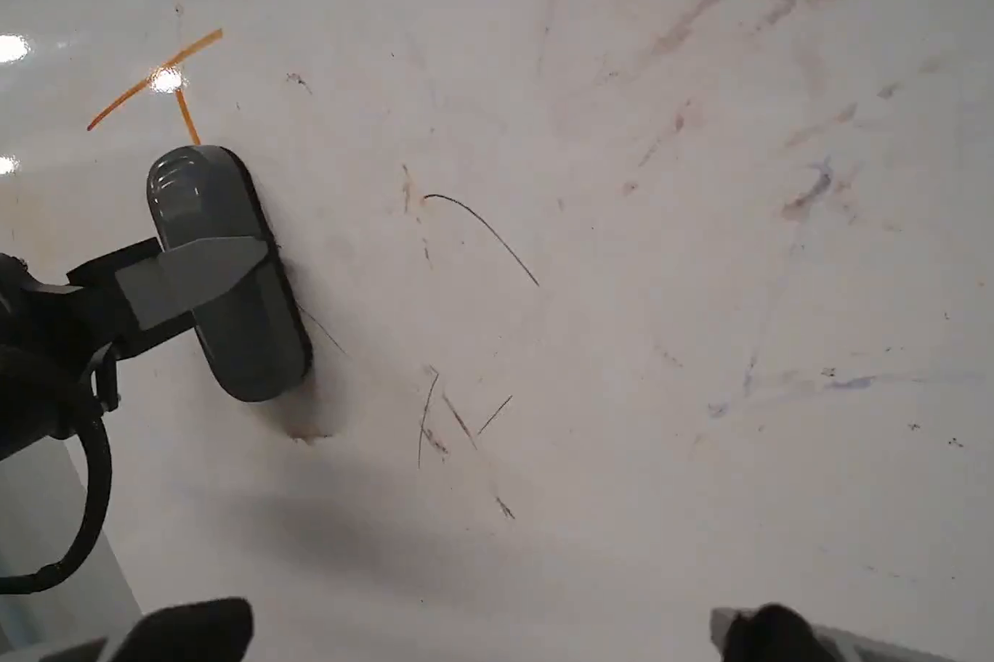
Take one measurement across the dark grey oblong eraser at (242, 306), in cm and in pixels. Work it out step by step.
True size ≈ 12.3 cm
Opposite edges: (181, 147), (277, 396)
Size in the image = √((277 − 181)² + (396 − 147)²) = 267 px
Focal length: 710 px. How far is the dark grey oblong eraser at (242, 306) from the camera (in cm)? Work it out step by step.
Depth = focal length × true size ÷ size in the image = 710 × 12.3 ÷ 267 = 32.7 cm
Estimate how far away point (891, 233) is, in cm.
20.6
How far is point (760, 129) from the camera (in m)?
0.213
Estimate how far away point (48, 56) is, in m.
0.366
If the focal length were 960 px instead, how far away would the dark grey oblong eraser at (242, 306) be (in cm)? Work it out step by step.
Depth = focal length × true size ÷ size in the image = 960 × 12.3 ÷ 267 = 44.2 cm
